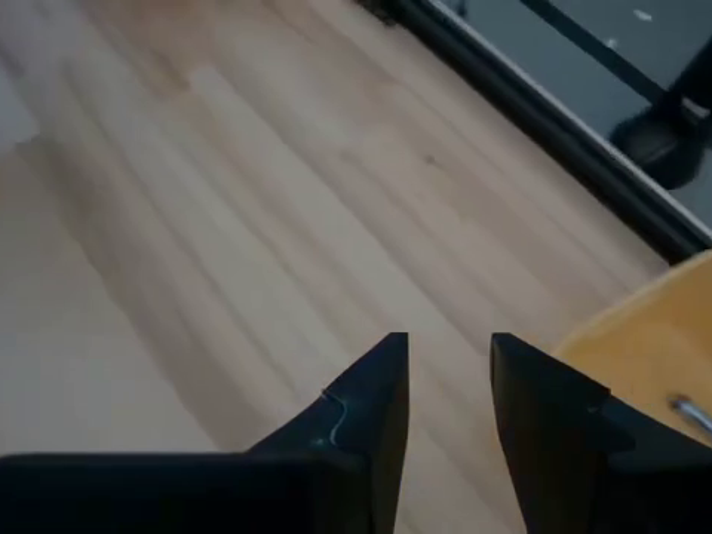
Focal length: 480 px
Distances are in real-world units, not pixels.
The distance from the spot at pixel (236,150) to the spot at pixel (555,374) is 293 mm.
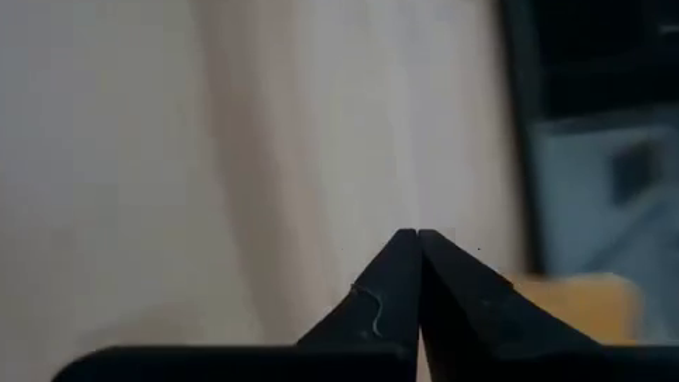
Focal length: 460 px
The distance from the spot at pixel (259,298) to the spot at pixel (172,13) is 131 mm.
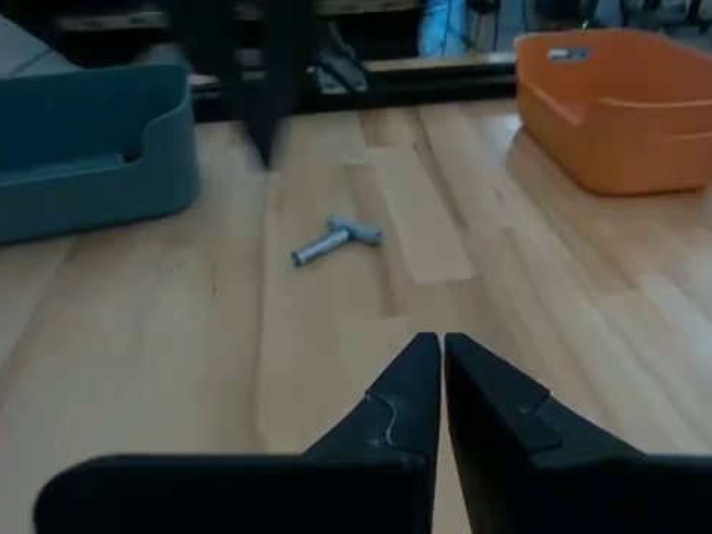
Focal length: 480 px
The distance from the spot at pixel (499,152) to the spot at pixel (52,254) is 369 mm.
